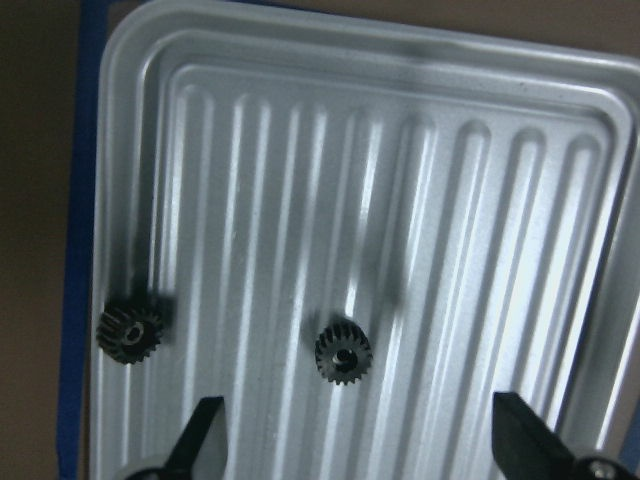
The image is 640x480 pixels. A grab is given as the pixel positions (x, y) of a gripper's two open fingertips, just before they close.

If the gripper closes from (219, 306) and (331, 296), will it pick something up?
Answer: No

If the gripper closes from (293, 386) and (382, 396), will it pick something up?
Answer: No

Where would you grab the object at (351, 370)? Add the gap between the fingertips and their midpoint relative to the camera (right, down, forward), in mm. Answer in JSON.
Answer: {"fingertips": [[287, 350], [398, 347]], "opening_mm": 44, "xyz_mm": [8, 43, 185]}

